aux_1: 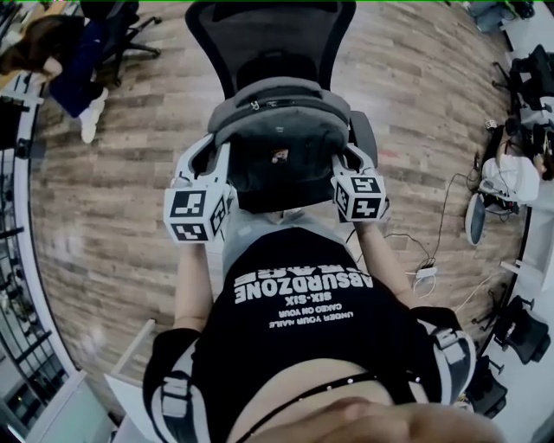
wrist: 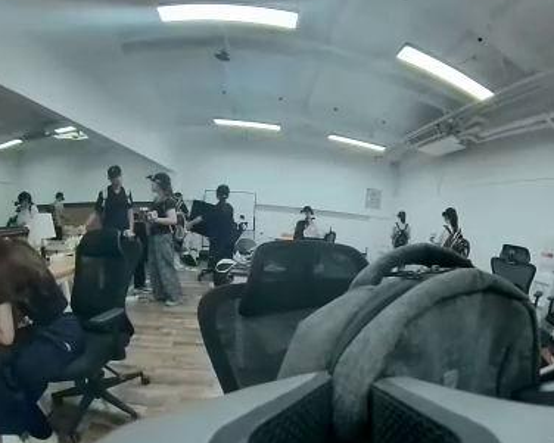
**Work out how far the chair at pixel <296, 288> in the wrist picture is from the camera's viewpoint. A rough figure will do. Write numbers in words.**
Fifty-four centimetres.

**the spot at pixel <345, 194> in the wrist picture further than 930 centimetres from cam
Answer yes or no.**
No.

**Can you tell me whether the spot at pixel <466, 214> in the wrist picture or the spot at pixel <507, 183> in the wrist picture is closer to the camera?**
The spot at pixel <507, 183> in the wrist picture.

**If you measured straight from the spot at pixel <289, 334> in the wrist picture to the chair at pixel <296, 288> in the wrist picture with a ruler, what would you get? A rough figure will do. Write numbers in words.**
Twelve centimetres.

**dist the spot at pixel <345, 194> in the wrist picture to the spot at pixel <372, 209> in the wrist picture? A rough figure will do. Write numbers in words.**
Eighty-seven centimetres.

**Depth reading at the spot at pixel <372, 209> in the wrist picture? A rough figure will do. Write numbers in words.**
Five hundred eighty-four centimetres.

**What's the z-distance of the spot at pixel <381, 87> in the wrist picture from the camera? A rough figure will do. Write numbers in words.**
Three hundred forty-nine centimetres.

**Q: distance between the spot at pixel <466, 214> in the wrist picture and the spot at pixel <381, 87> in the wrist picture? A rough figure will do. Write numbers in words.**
Two hundred eighty-four centimetres.

